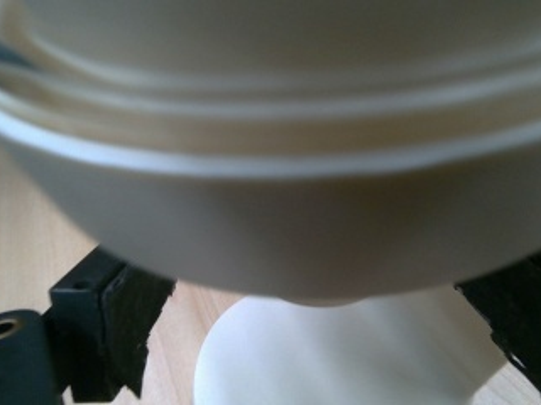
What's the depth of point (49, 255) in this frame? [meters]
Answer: Approximately 0.262 meters
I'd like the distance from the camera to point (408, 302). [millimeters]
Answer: Approximately 198 millimeters
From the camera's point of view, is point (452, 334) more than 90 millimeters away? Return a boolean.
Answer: True
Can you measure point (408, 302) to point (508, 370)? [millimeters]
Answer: Approximately 56 millimeters
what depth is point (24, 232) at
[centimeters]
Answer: Approximately 27.9 centimeters
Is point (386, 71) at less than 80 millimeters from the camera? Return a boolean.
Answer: False
